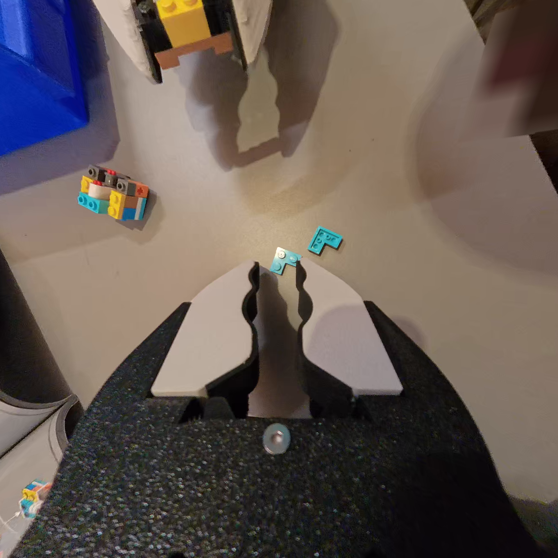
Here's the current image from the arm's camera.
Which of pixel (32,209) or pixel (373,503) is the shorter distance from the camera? pixel (373,503)
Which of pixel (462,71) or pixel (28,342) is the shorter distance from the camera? pixel (462,71)
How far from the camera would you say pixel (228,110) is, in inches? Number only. 6.4
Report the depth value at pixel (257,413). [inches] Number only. 5.8
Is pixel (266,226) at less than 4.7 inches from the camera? no
